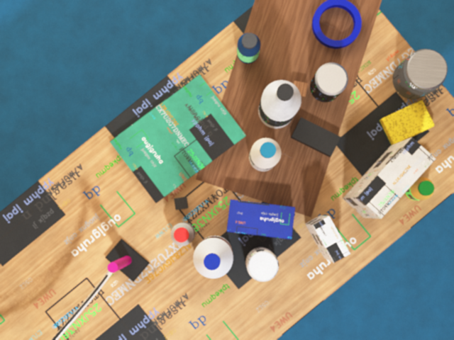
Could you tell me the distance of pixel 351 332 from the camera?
250.9cm

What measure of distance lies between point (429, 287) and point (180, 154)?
1.01 meters

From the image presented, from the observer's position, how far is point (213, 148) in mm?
1854

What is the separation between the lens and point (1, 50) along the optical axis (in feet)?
8.36

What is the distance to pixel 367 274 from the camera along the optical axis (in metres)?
2.52

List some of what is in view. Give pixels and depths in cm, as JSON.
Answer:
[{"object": "book", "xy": [177, 139], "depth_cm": 185.5}, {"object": "box", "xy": [260, 219], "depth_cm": 179.0}]

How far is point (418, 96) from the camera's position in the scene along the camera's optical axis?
5.985 ft

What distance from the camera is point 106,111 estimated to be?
254.0cm

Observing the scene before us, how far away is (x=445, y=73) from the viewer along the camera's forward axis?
5.687 ft

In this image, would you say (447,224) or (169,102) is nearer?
(169,102)

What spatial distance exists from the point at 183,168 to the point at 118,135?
154mm

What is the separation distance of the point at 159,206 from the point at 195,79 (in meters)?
0.28

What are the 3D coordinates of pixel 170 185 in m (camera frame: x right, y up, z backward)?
(-0.118, -0.032, -1.851)

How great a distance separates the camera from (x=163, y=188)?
1.85m

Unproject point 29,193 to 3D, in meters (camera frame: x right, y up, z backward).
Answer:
(-0.419, -0.049, -1.868)

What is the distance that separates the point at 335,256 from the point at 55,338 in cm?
56.0

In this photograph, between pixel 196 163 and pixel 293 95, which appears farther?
pixel 196 163

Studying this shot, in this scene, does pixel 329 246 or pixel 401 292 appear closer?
pixel 329 246
